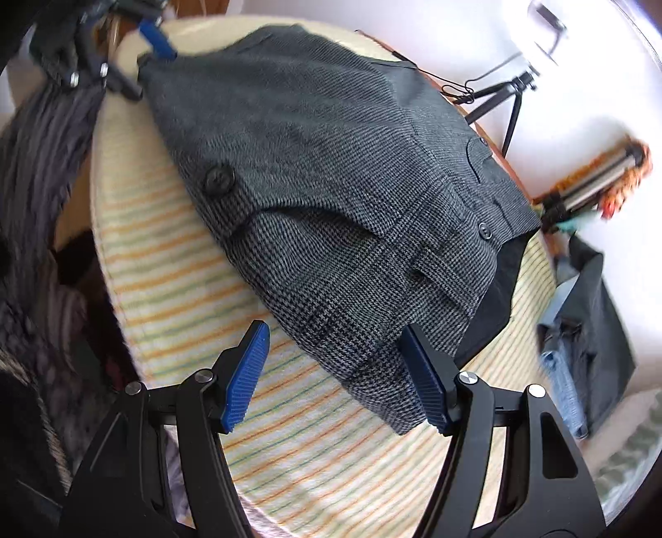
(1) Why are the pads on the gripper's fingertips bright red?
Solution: They're blue, not red.
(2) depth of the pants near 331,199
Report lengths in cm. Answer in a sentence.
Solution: The pants near 331,199 appears at a camera distance of 13.7 cm.
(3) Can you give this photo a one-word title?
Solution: Laundry
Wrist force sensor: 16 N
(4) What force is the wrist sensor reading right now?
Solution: 16 N
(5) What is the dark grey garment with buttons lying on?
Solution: It is lying on a pale surface with colourful stripes.
